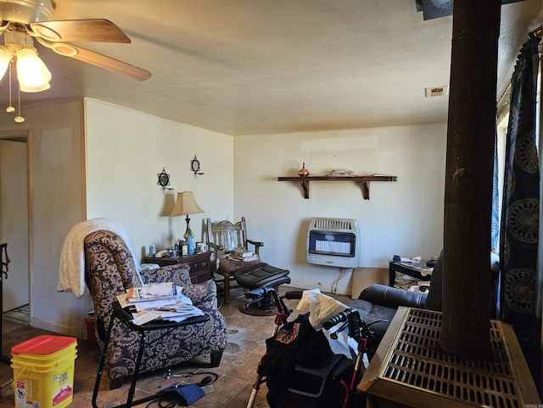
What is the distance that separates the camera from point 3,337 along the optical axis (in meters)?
3.33

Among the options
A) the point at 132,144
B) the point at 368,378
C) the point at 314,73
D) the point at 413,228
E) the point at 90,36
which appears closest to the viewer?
the point at 368,378

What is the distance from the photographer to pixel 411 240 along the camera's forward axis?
4461 mm

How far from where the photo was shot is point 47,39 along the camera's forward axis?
1.50 m

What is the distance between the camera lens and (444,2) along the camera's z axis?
4.87 feet

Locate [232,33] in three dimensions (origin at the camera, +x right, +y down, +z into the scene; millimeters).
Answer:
(-202, -889, 1820)

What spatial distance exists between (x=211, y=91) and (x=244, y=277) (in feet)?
6.94

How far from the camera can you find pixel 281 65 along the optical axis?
2299 mm

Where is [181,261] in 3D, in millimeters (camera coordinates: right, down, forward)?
(-970, 615, 3738)

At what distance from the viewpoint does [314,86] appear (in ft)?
9.02

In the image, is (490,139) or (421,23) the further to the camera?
(421,23)

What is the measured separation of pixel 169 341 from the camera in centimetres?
259

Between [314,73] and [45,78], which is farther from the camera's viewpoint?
[314,73]

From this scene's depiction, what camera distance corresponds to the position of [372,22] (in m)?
1.70

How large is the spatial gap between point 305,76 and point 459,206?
1.65 meters

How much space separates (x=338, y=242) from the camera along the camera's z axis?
4.65m

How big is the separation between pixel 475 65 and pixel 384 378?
3.55ft

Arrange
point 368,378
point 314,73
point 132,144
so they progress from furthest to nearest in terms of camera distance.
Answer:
point 132,144 → point 314,73 → point 368,378

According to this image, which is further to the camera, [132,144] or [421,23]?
[132,144]

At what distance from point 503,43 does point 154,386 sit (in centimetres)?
311

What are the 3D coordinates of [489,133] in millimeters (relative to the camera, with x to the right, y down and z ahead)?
(749, -240, 1194)

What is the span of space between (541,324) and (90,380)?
287 cm

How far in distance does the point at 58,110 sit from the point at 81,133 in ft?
1.26
